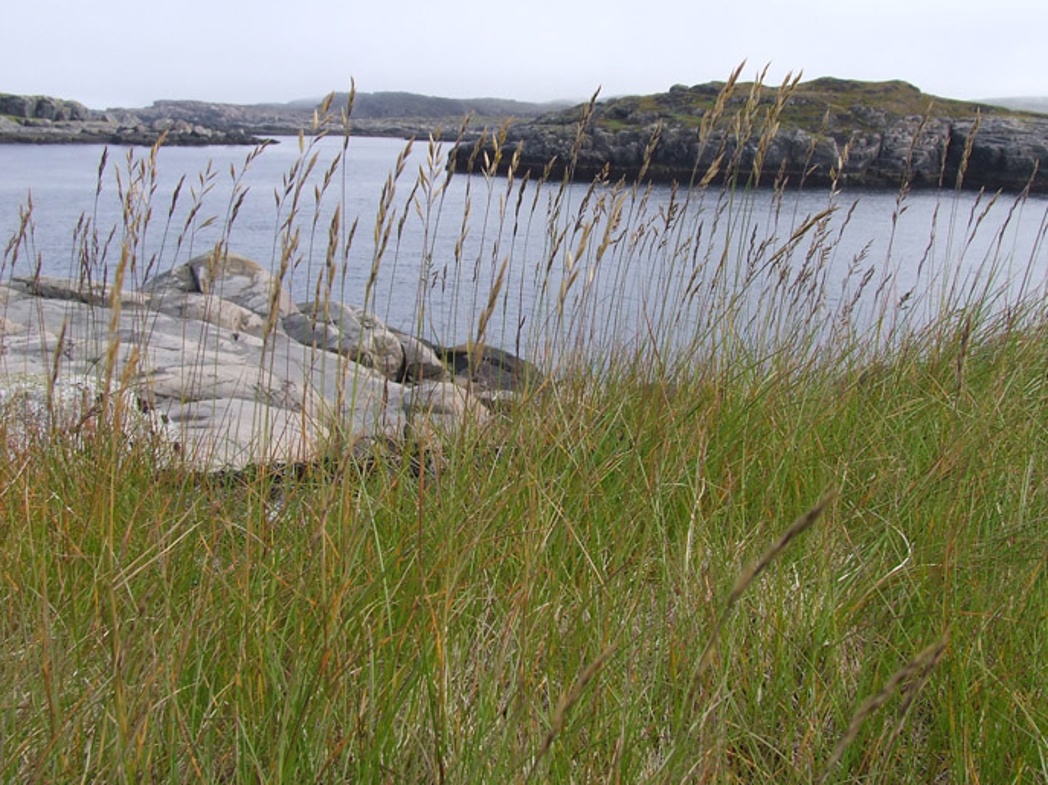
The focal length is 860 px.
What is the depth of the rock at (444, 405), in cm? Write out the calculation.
Endpoints: (409, 392), (487, 411)
Real span ≈ 22.3 cm
Span in pixels = √((487 - 409)² + (411 - 392)²) = 80 px
Depth = focal length × real span / span in pixels = 860 × 22.3 / 80 = 239.7 cm
